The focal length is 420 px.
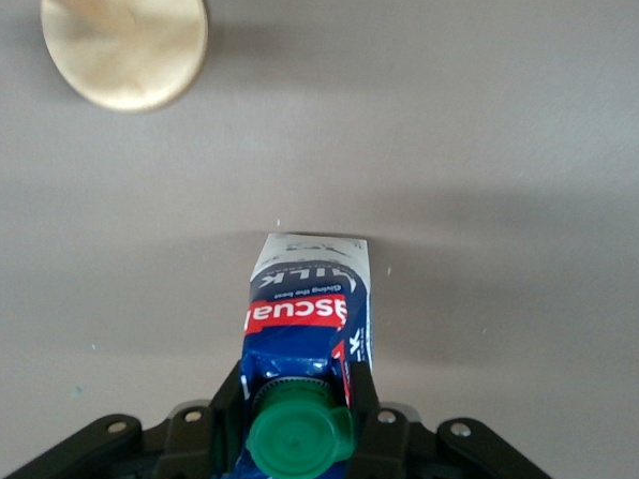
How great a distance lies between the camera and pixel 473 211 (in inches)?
13.34

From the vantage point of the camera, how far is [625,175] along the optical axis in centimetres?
32.7

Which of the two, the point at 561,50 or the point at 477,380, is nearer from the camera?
the point at 561,50

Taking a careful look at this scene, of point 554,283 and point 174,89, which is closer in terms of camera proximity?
point 174,89

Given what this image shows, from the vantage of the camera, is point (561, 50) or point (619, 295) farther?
point (619, 295)

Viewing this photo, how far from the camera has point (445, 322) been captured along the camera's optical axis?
358mm

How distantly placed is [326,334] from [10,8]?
37.0cm

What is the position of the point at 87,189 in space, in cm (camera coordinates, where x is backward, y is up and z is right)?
(-35.2, 4.3, -19.6)

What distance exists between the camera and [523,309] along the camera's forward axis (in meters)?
0.352

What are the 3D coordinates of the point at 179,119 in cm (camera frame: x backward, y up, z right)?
(-33.7, 9.7, -11.3)

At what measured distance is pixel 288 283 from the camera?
18.1cm

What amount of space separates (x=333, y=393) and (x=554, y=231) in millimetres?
278

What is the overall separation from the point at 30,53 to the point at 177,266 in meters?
0.204

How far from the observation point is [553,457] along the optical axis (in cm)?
37.7

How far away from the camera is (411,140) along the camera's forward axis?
13.03 inches

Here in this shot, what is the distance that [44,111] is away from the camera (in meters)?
0.342

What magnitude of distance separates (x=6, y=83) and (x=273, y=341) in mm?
345

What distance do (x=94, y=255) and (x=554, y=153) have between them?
1.293ft

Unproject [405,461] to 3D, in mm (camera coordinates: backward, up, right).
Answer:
(-95, -52, 20)

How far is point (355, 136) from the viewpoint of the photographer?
333mm

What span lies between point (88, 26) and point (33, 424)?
364mm
